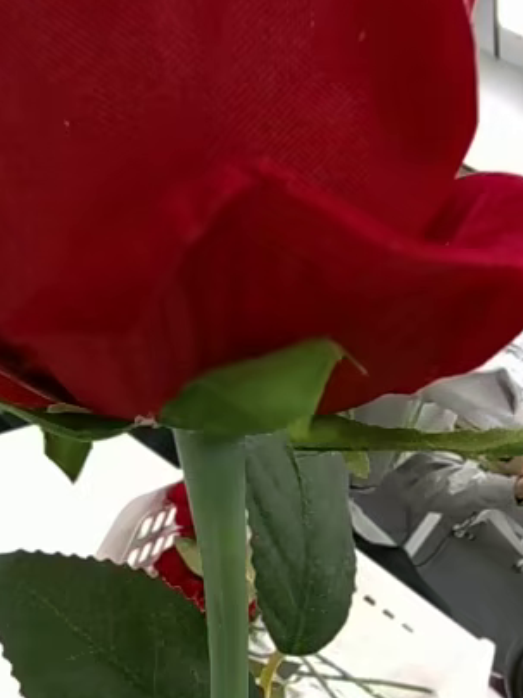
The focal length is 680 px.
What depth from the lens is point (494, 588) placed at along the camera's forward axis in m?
3.35

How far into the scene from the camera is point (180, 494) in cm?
68.1

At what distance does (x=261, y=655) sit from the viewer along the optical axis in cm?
61.9

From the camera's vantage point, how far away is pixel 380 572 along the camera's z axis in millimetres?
750

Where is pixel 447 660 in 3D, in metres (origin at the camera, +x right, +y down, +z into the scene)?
(0.202, 0.338, 0.712)

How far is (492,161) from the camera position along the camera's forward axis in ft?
18.38

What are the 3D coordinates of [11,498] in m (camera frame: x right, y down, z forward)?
(-0.275, 0.164, 0.718)

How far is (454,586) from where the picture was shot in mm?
3151

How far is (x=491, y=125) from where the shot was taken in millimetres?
5606

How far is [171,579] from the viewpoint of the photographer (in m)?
0.65

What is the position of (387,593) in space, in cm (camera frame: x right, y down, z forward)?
(14.2, 27.6, 74.6)

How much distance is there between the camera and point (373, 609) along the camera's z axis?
751mm
